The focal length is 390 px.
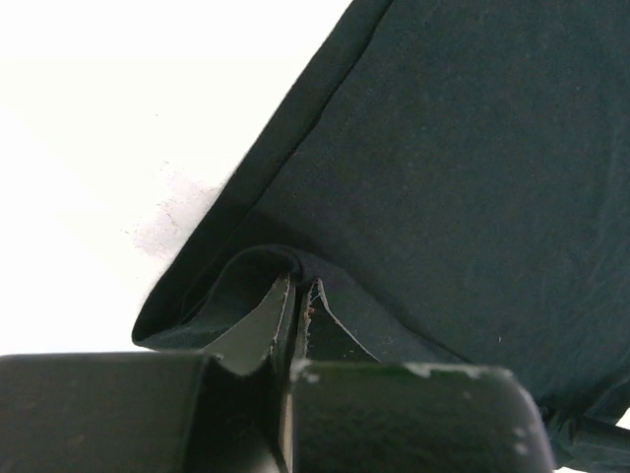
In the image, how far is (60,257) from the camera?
0.493 ft

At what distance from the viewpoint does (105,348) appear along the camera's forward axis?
7.00 inches

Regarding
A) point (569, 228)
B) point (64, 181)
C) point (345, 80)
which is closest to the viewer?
point (64, 181)

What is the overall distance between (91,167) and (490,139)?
0.629 ft

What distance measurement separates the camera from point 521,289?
289 mm

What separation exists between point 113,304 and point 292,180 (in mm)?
96

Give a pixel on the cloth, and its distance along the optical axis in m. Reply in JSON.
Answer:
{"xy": [443, 158], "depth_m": 0.202}

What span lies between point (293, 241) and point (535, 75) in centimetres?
15.2

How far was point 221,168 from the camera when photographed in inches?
6.23

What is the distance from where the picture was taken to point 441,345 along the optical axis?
281 millimetres

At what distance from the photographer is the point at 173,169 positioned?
0.151 metres

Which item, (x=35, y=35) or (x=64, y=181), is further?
(x=64, y=181)

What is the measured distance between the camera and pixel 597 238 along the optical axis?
0.968 feet

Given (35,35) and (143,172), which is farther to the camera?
(143,172)

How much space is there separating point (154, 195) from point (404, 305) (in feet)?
0.532

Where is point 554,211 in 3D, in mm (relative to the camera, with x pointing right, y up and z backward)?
(163, 20, -259)

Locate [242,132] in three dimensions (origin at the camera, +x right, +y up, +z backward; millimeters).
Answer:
(-28, 43, -154)

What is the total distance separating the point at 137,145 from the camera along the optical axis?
0.142 metres
